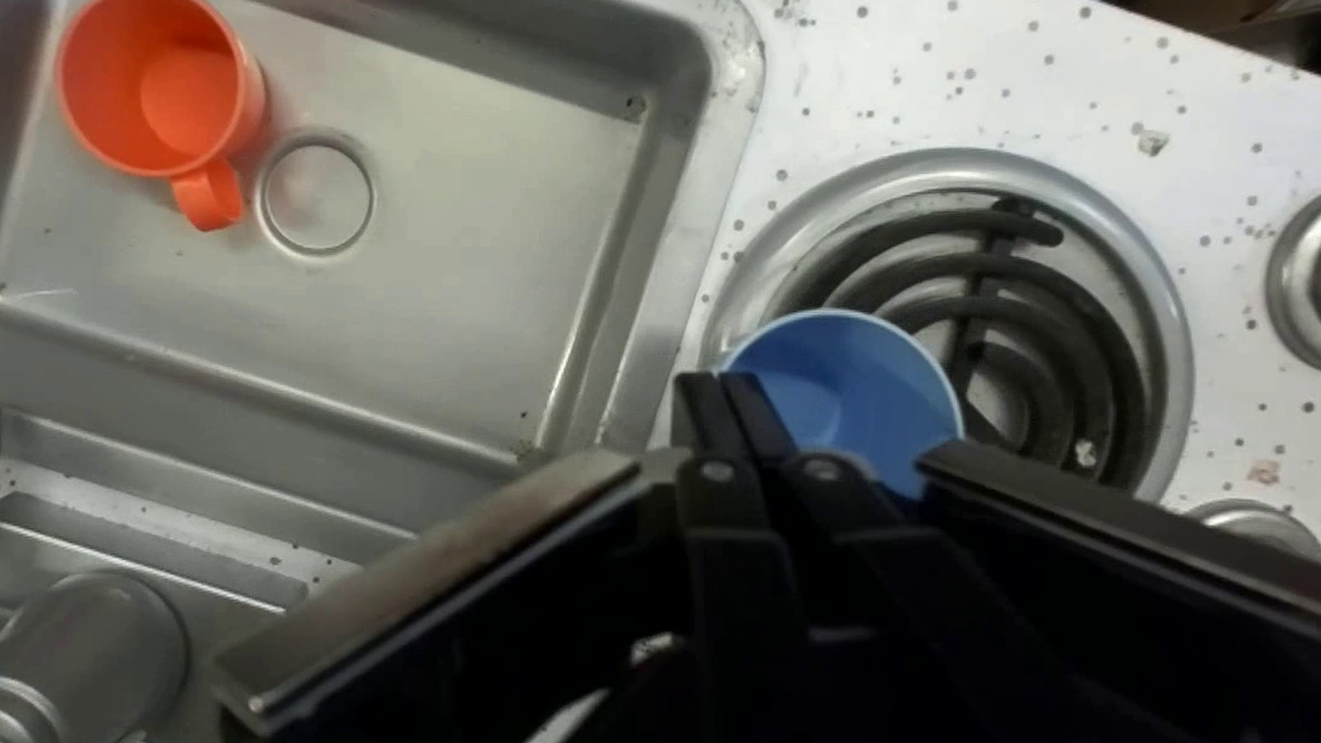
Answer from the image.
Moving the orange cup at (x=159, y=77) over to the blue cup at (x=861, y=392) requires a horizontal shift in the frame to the right.
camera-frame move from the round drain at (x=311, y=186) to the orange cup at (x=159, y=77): 5 cm to the left, 4 cm up and 1 cm back
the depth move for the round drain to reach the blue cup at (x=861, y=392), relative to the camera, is closer
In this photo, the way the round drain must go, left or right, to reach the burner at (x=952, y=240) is right.
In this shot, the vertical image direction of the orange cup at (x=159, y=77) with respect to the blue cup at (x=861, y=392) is up.
